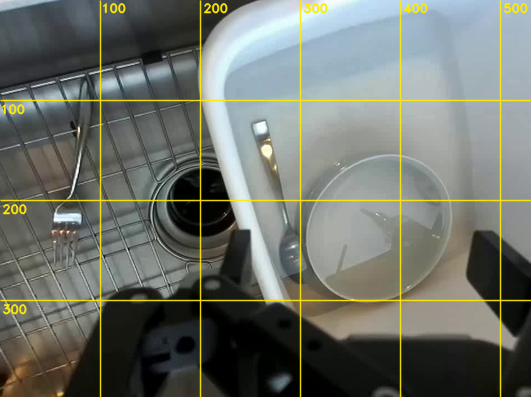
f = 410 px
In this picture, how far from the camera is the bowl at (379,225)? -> ~47.8 cm
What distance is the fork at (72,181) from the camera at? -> ~43.1 cm
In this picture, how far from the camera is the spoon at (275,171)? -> ~45.6 cm
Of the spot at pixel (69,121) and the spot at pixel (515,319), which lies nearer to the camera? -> the spot at pixel (515,319)
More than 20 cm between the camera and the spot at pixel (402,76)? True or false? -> true
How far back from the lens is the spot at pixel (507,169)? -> ~44.3 cm
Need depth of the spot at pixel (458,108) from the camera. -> ~47.0 cm
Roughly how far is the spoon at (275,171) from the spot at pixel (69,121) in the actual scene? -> ~21.9 cm
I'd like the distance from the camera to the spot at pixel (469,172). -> ~49.4 cm
